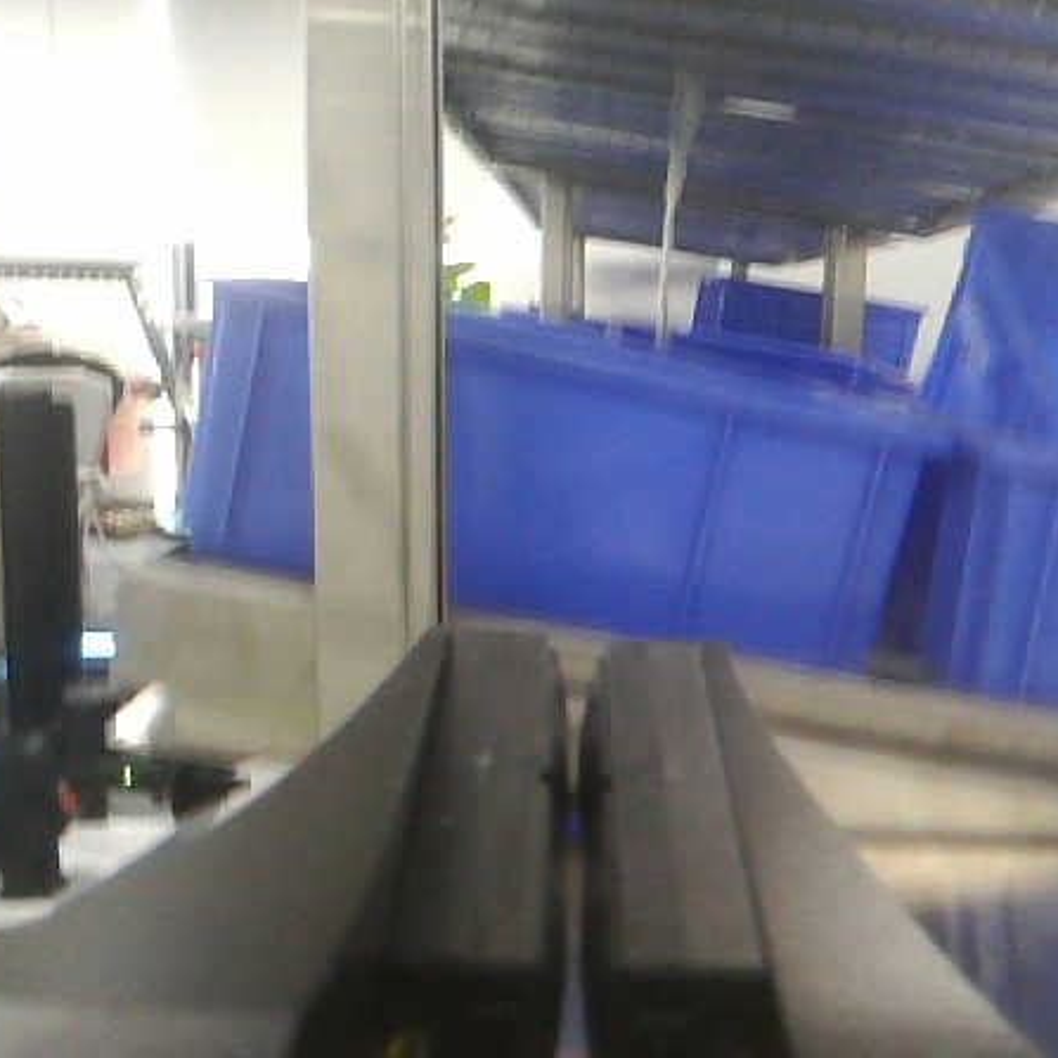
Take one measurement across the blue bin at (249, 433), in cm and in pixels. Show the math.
Real size ≈ 16.6 cm
Opposite edges: (249, 282), (249, 564)
Apparent size = 564 − 282 = 282 px
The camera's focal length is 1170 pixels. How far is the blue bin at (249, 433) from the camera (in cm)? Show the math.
Distance = focal length × real size / apparent size = 1170 × 16.6 / 282 = 68.9 cm
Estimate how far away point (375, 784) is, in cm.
8.5
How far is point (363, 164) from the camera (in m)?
0.571
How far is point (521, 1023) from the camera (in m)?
0.068
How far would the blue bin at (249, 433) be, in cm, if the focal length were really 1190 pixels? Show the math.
Distance = focal length × real size / apparent size = 1190 × 16.6 / 282 = 70.0 cm
